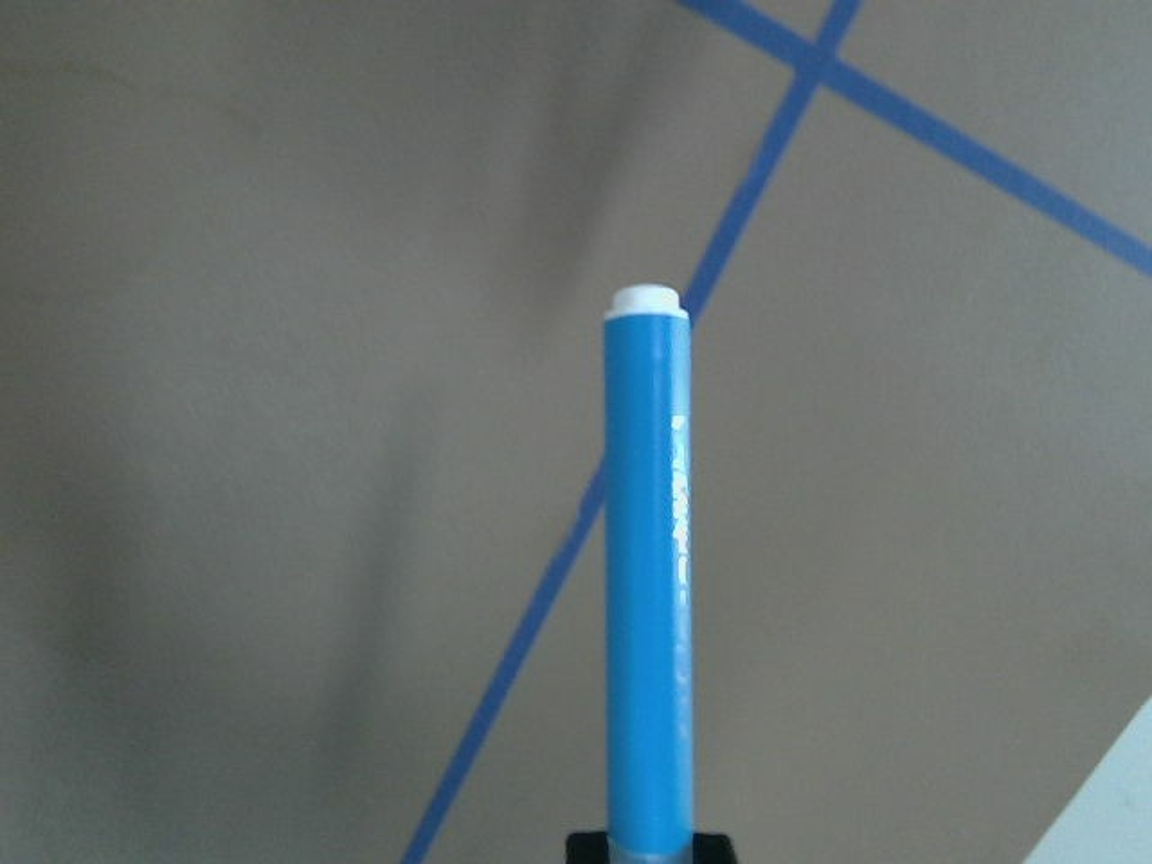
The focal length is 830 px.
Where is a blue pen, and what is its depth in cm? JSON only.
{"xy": [645, 324], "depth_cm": 14.7}
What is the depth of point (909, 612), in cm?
39.6
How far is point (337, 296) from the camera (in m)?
0.264
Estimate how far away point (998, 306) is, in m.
0.344
